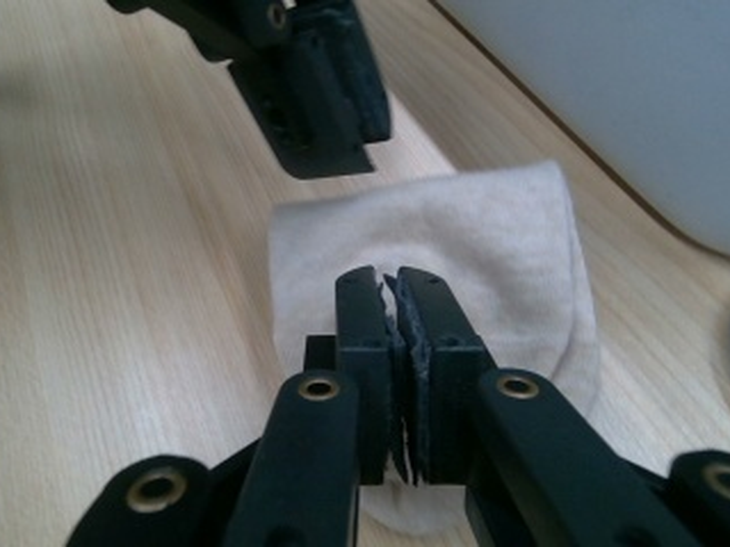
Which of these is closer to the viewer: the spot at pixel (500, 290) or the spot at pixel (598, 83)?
spot at pixel (500, 290)

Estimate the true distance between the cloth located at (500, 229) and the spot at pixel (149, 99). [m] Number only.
0.168

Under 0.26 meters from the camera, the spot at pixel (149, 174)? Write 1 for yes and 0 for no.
1

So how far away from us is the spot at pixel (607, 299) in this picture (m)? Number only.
0.158

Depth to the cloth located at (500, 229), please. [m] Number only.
0.110

